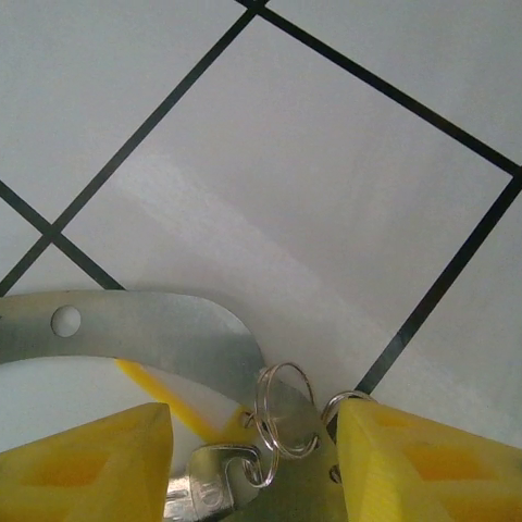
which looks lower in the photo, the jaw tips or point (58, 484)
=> point (58, 484)
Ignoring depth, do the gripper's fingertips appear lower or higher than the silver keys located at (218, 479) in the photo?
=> higher
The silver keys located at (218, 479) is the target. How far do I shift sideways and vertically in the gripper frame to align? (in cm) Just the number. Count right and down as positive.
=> [-0.9, 2.8]
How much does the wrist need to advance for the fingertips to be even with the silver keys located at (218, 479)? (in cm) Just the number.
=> 0.7
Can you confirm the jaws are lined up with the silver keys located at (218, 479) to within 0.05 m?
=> yes
